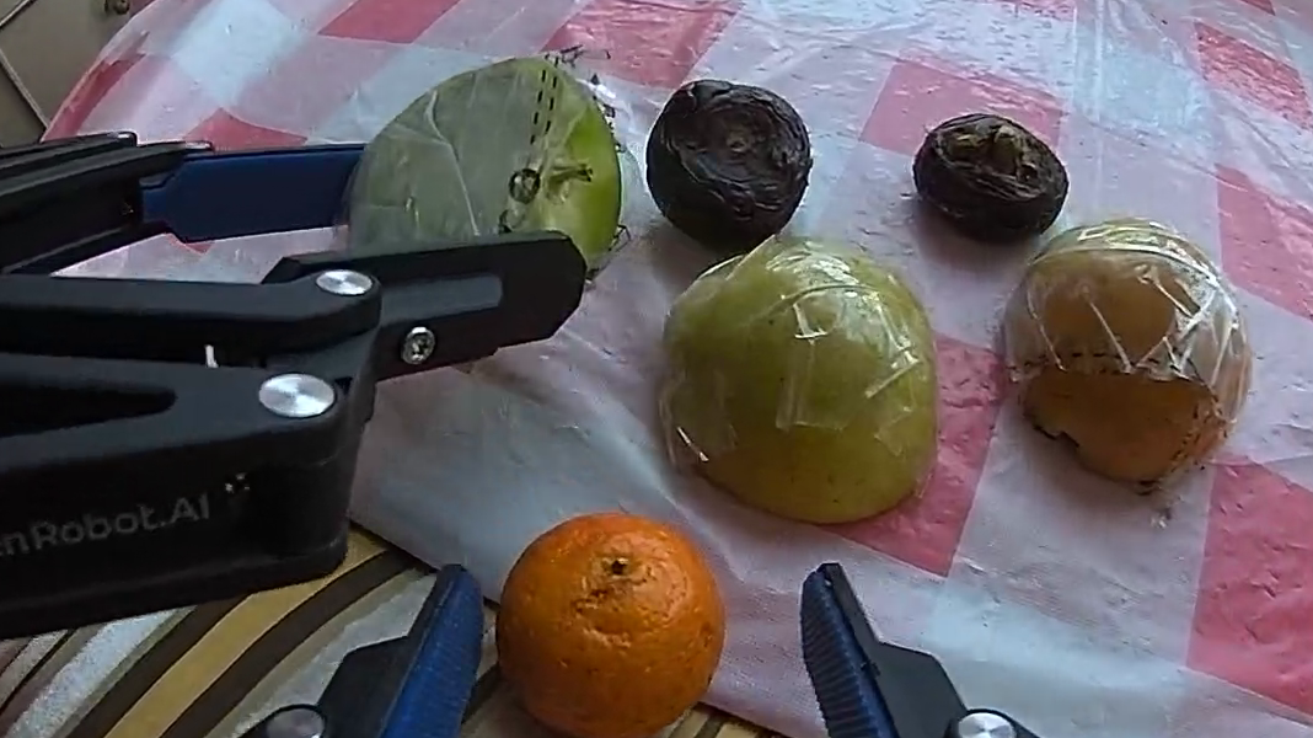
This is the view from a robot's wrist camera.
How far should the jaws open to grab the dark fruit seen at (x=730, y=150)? 3.9cm.
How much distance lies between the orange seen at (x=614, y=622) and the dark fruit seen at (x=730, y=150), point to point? 11.3cm.
